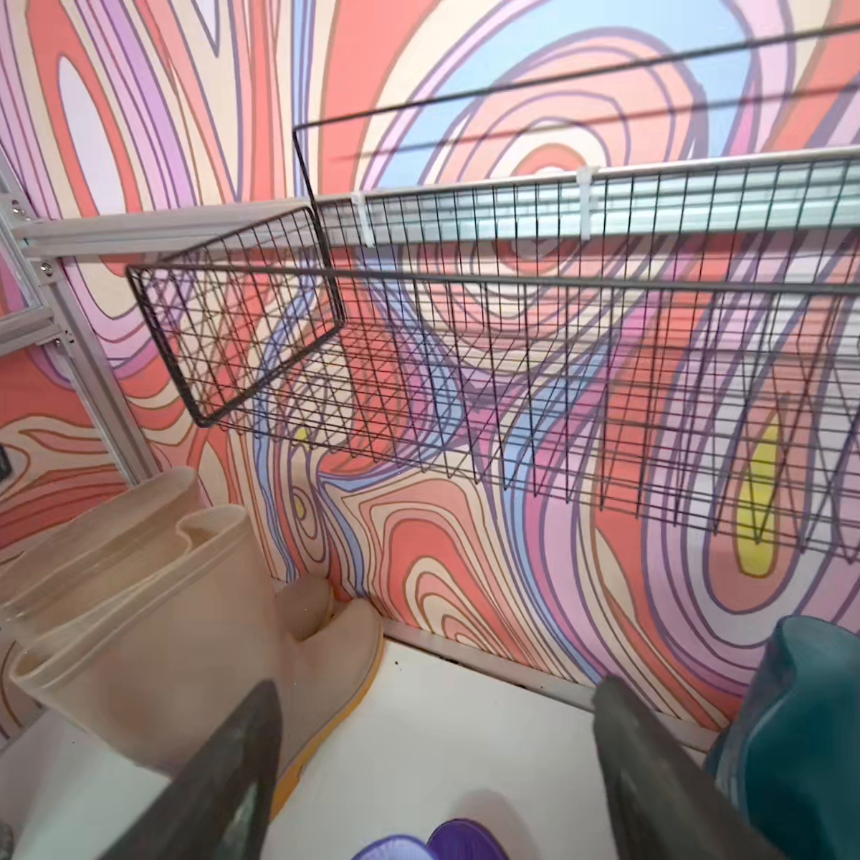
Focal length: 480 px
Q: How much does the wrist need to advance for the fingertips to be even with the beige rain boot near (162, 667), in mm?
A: 169 millimetres
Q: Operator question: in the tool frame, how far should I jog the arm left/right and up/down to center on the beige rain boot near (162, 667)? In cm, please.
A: left by 19.9 centimetres / down by 20.3 centimetres
